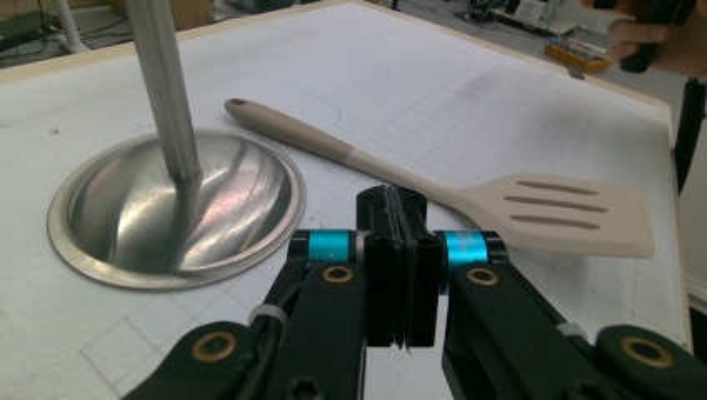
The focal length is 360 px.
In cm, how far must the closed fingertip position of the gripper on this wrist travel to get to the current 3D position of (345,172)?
16.3

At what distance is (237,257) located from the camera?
19.9 cm

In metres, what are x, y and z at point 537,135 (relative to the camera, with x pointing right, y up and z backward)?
(0.184, 0.064, -0.359)

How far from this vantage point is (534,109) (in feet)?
1.329

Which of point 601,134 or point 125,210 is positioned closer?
point 125,210

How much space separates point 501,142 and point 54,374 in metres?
0.348

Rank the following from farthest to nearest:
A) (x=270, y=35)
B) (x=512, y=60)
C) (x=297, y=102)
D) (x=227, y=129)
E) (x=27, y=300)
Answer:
(x=512, y=60) > (x=270, y=35) > (x=297, y=102) > (x=227, y=129) > (x=27, y=300)

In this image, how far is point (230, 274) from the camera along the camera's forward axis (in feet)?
0.633

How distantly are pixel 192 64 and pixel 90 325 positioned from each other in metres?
0.290

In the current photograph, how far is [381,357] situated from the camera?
173 millimetres

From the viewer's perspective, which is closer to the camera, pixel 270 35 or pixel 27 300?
pixel 27 300

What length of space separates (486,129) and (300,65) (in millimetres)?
211

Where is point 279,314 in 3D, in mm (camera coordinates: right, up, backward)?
(-13, -20, -63)

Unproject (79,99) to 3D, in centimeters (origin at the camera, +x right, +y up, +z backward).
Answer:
(-22.7, 8.4, -29.7)

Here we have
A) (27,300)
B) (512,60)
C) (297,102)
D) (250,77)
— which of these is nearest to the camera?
(27,300)

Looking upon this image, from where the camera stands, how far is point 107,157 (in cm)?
23.8

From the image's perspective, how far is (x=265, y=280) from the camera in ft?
0.640

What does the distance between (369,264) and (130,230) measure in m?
0.176

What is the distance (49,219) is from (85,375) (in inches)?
3.94

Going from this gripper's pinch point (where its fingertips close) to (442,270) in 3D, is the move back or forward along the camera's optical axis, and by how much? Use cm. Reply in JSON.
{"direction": "back", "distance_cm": 4.0}

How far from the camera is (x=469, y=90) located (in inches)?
16.47

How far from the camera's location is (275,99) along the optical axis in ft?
1.119

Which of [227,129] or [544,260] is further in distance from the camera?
[227,129]

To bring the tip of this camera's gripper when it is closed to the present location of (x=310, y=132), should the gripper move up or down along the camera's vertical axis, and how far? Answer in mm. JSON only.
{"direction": "up", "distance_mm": 60}

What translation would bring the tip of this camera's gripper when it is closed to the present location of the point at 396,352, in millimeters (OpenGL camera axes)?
(11, -67, -62)

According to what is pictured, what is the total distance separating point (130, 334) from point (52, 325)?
34 mm

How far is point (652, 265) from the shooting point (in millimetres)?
246
